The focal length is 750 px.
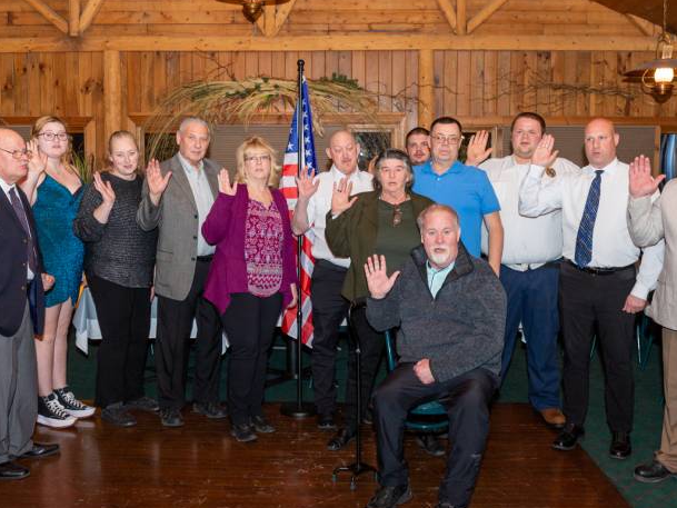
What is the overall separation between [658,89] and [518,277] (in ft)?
16.5

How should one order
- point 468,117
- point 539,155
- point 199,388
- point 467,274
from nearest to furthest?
point 467,274 < point 539,155 < point 199,388 < point 468,117

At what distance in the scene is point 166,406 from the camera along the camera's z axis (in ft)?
13.7

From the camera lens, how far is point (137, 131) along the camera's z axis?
8553 mm

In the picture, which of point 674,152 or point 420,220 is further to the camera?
point 674,152

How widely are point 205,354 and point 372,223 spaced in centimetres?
137

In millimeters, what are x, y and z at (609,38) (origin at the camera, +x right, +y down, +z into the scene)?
(2968, -2359, 8158)

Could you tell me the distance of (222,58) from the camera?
8.35m

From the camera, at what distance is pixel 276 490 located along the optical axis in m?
3.31

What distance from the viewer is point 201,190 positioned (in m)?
4.10

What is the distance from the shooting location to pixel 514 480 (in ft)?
11.3

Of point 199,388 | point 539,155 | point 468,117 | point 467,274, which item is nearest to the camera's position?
point 467,274

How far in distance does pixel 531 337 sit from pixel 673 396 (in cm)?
89

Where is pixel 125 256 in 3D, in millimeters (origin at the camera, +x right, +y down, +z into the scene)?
(-1136, 12, 3991)

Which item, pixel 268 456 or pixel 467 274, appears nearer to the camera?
pixel 467 274

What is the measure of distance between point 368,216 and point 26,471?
199 cm

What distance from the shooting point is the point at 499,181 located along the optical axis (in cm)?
431

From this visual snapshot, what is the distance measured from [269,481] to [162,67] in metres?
6.13

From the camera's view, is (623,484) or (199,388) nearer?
(623,484)

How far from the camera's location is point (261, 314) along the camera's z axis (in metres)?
3.90

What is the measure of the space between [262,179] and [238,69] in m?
4.83

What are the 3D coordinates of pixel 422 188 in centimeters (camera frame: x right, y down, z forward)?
(45, -35, 398)

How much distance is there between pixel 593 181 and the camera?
372 cm
